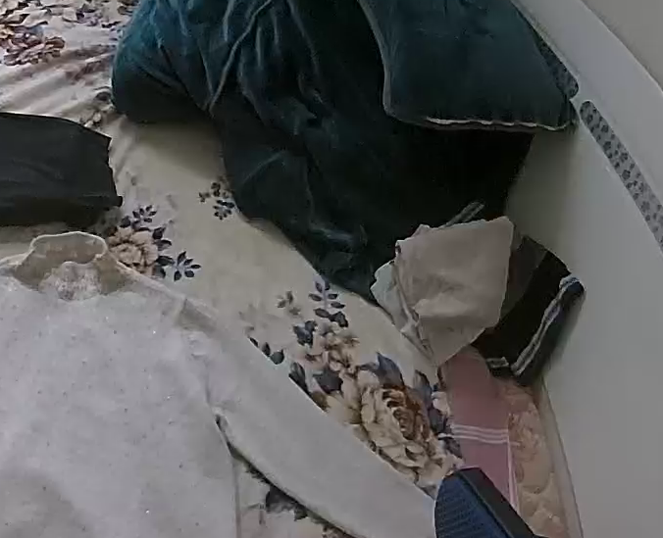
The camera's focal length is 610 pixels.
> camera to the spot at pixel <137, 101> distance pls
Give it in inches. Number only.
40.8
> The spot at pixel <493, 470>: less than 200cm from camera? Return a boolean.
True
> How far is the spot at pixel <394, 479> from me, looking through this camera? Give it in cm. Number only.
78.2
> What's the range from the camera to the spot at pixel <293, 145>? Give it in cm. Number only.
99.2
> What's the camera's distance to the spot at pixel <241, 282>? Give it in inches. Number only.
36.3
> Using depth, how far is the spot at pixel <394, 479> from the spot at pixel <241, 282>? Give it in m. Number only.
0.372
